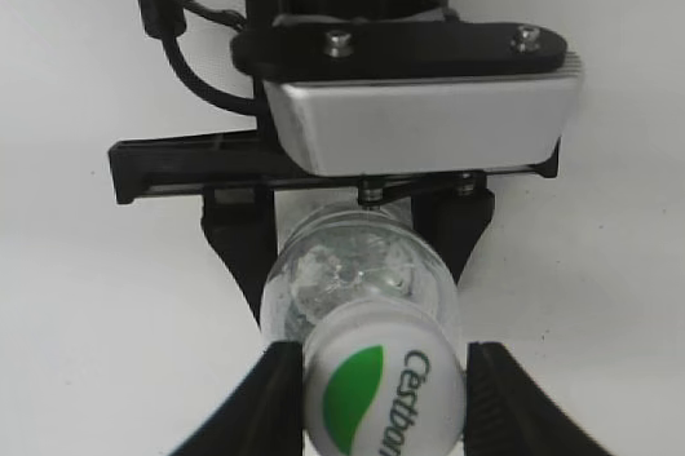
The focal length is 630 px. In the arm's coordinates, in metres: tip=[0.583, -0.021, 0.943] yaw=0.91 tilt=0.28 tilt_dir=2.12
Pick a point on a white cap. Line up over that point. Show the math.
White cap: at (385, 398)
Where the gripper would land: (387, 391)
Gap right in the image ~ -0.001 m
Gap up in the image ~ 0.003 m
Image right, in the arm's axes = (cos(yaw), sin(yaw)) = (cos(0.91), sin(0.91)) = (0.614, 0.790)
Image up, in the arm's axes = (-sin(yaw), cos(yaw)) = (-0.790, 0.614)
Move = gap right * image right + gap up * image up = -0.001 * (0.614, 0.790) + 0.003 * (-0.790, 0.614) = (-0.003, 0.001) m
Target = tip + move = (0.583, -0.021) + (-0.003, 0.001) = (0.580, -0.020) m
Distance to move = sqrt((-0.003)**2 + 0.001**2) = 0.003 m
Lined up before the move (within 0.02 m)? 0.003 < 0.02, so yes
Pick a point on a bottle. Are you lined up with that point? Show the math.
Bottle: at (374, 366)
Where the gripper would land: (387, 391)
Gap right in the image ~ -0.003 m
Gap up in the image ~ 0.008 m
Image right, in the arm's axes = (cos(yaw), sin(yaw)) = (cos(0.91), sin(0.91)) = (0.614, 0.790)
Image up, in the arm's axes = (-sin(yaw), cos(yaw)) = (-0.790, 0.614)
Move = gap right * image right + gap up * image up = -0.003 * (0.614, 0.790) + 0.008 * (-0.790, 0.614) = (-0.008, 0.003) m
Target = tip + move = (0.583, -0.021) + (-0.008, 0.003) = (0.575, -0.018) m
Distance to move = sqrt((-0.008)**2 + 0.003**2) = 0.009 m
Lined up (within 0.02 m)? 0.009 < 0.02, so yes
